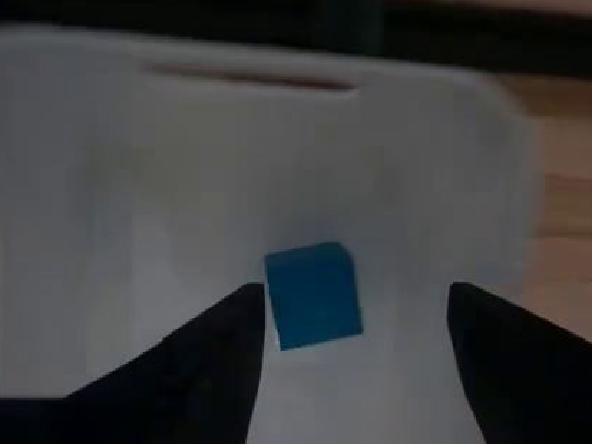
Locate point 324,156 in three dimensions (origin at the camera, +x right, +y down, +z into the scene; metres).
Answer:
(0.012, -0.027, 0.190)

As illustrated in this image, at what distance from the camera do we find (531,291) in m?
0.202

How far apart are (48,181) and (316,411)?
0.144 metres

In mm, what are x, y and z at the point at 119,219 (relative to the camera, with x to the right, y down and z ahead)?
(-70, -1, 188)

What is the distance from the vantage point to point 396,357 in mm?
201

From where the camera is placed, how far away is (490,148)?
194 millimetres

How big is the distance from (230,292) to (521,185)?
133 mm

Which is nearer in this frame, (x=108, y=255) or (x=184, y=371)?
(x=184, y=371)

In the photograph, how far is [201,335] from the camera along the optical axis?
77mm

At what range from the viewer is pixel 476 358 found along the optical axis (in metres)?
0.088

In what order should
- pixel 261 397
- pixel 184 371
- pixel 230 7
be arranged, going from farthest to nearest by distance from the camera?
pixel 261 397
pixel 230 7
pixel 184 371

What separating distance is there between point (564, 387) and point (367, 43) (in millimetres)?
149

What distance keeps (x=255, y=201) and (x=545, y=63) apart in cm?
13.3

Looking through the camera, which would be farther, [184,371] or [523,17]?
[523,17]

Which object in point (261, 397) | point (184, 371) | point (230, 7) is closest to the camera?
point (184, 371)

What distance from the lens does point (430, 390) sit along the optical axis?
0.204 m

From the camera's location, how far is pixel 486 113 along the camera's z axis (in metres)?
0.192

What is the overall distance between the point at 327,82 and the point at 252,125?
0.034 m

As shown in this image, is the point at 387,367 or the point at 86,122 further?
the point at 387,367

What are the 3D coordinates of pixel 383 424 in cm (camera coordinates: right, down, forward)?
(3.9, 9.1, 20.5)

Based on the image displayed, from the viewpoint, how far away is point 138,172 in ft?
0.610

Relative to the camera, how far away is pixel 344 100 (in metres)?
0.188

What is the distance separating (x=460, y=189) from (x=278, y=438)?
0.134 metres
